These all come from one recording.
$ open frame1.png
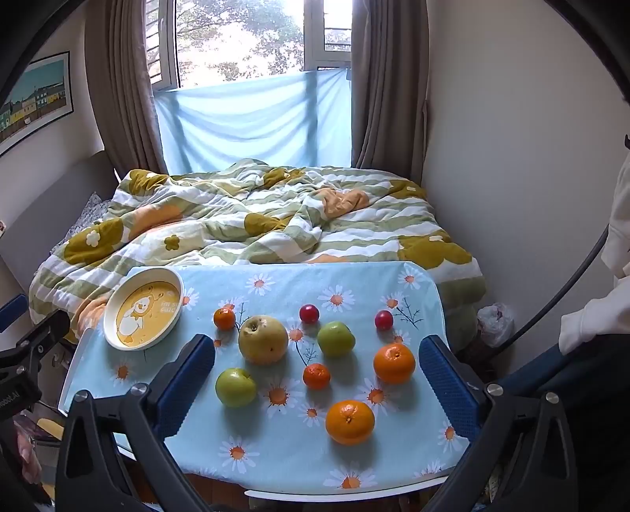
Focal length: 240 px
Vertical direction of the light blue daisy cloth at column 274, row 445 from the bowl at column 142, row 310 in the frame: down
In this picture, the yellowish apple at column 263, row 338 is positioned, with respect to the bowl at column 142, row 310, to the right.
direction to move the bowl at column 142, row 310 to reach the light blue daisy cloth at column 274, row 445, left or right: right
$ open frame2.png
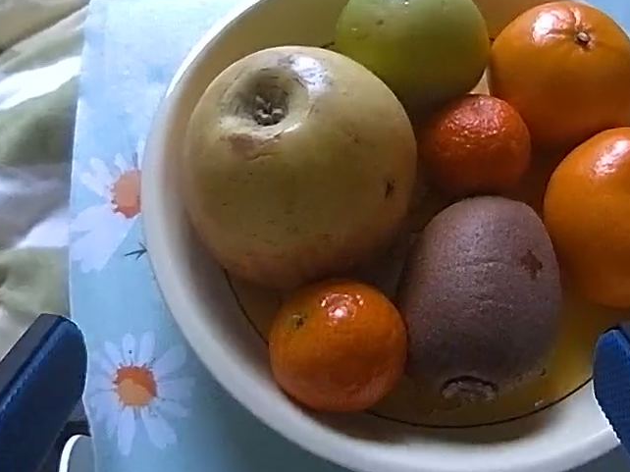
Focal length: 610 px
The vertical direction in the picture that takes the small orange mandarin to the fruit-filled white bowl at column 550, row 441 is down.
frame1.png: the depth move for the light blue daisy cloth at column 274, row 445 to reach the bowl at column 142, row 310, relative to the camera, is farther
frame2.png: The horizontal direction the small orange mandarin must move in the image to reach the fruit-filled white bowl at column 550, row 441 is right.
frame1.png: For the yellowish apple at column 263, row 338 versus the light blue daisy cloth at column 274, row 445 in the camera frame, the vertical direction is up.
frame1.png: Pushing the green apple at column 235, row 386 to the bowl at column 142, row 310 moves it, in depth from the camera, farther
